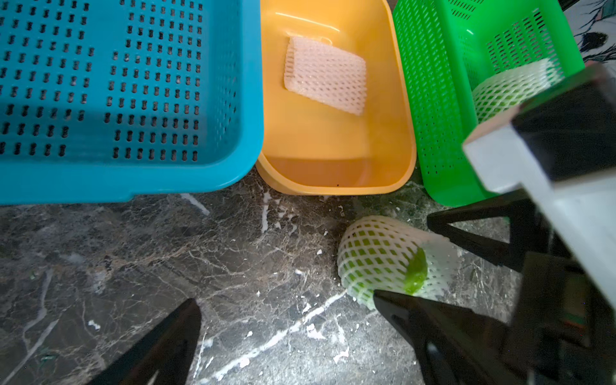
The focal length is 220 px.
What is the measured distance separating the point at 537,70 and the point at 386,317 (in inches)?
13.86

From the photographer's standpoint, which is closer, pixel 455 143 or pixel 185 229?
pixel 185 229

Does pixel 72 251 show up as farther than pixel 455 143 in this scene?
No

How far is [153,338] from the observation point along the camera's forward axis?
7.2cm

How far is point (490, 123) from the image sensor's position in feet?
0.33

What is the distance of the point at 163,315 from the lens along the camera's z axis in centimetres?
17.6

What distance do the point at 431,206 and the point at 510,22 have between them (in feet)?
1.13

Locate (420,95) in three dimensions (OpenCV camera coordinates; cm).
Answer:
(15.2, -11.0, 27.8)

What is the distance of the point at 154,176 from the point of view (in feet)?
0.34

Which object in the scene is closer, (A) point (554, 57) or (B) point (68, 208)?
(B) point (68, 208)

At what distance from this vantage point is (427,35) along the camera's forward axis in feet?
0.85

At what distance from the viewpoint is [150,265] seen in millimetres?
181

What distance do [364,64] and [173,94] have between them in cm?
22.3

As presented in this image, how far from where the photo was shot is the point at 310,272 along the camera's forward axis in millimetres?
221

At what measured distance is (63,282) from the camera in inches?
6.35

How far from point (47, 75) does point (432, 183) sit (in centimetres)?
40.2

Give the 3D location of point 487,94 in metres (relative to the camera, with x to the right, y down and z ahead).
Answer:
(0.270, -0.126, 0.315)

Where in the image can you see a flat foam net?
(325,74)
